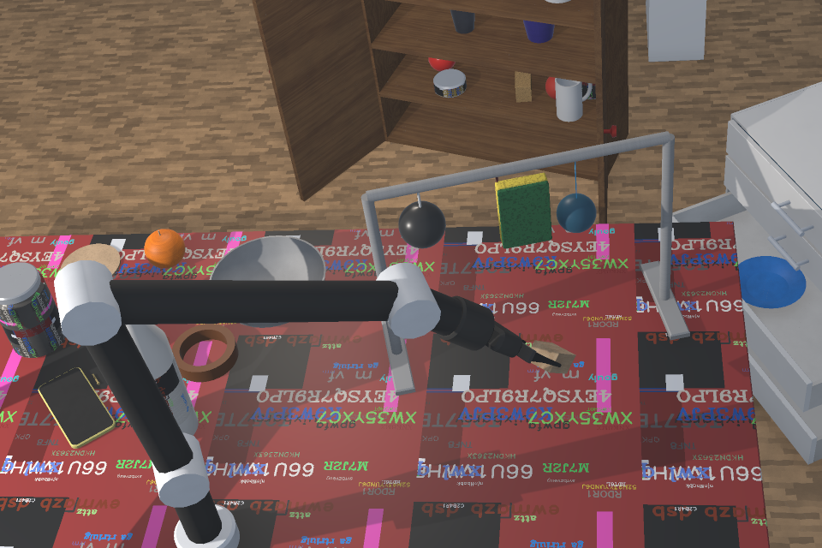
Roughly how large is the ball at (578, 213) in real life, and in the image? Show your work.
Physical span: about 5.5 cm
Edge pixels: (556, 213), (596, 213)
Apparent span = 596 - 556 = 40 px
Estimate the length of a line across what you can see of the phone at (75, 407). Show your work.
Physical span: about 7.2 cm
Edge pixels: (55, 420), (97, 395)
Apparent span = sqrt((97 - 55)^2 + (420 - 395)^2) = 49 px
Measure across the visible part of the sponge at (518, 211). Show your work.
Physical span: about 7.4 cm
Edge pixels: (497, 213), (550, 208)
Apparent span = sqrt((550 - 497)^2 + (213 - 208)^2) = 53 px
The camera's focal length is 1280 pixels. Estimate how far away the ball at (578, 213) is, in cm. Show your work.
Depth = focal length * physical span / apparent span = 1280 * 5.5 / 40 = 176.0 cm
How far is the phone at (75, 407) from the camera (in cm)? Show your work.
Depth = focal length * physical span / apparent span = 1280 * 7.2 / 49 = 188.1 cm
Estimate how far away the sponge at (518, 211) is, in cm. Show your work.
Depth = focal length * physical span / apparent span = 1280 * 7.4 / 53 = 178.7 cm
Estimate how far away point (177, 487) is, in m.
1.626
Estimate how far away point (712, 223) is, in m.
2.100
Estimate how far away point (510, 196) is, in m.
1.758
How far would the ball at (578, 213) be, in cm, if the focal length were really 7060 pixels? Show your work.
Depth = focal length * physical span / apparent span = 7060 * 5.5 / 40 = 970.8 cm
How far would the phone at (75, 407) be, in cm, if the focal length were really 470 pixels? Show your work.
Depth = focal length * physical span / apparent span = 470 * 7.2 / 49 = 69.1 cm
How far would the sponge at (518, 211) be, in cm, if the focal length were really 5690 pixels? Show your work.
Depth = focal length * physical span / apparent span = 5690 * 7.4 / 53 = 794.5 cm
